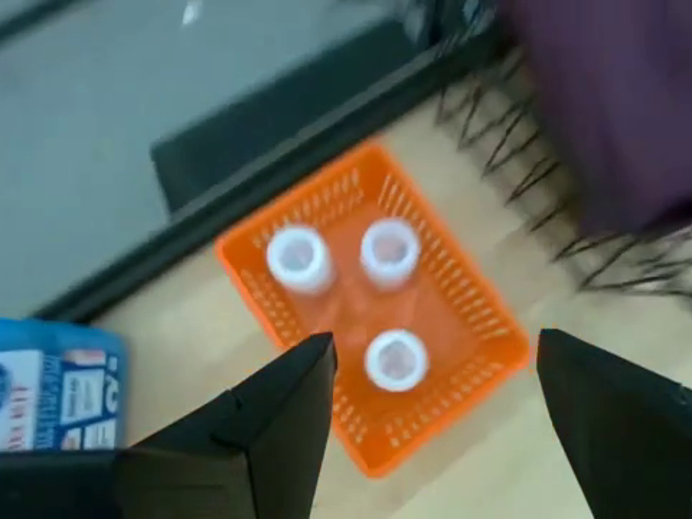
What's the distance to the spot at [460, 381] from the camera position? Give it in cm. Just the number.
26.2
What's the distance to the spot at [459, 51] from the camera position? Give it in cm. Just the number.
31.1
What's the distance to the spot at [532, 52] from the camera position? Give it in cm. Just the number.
24.7
